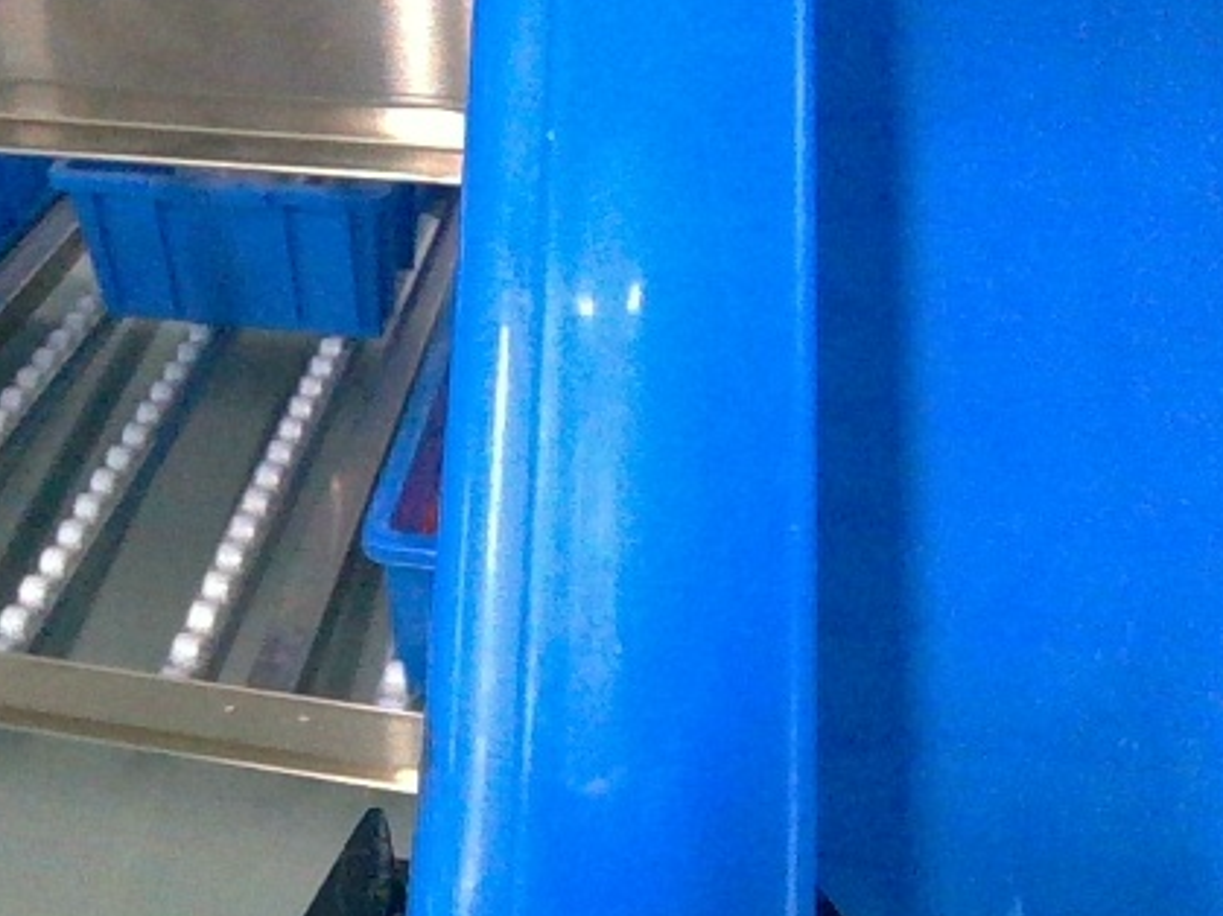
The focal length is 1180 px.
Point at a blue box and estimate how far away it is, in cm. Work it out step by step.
Location: (229, 252)
Edge pixels: (90, 240), (404, 262)
Span in pixels = sqrt((404 - 90)**2 + (262 - 240)**2) = 315 px
True span ~ 31.8 cm
Distance from the camera = focal length * true span / span in pixels = 1180 * 31.8 / 315 = 119.1 cm
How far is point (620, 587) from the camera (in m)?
0.07
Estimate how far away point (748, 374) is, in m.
0.07
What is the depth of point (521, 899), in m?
0.07
